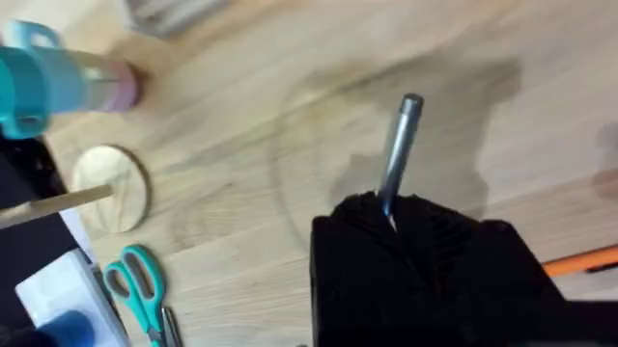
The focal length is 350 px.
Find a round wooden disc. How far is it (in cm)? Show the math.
Location: (106, 167)
Endpoints: (98, 147), (123, 231)
Size in pixels = √((123 - 98)² + (231 - 147)²) = 88 px
Actual size ≈ 10.0 cm
Depth = focal length · actual size / size in pixels = 350 · 10.0 / 88 = 39.8 cm
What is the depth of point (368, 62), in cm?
30.2
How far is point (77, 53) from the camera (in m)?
0.310
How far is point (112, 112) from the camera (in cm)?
36.2
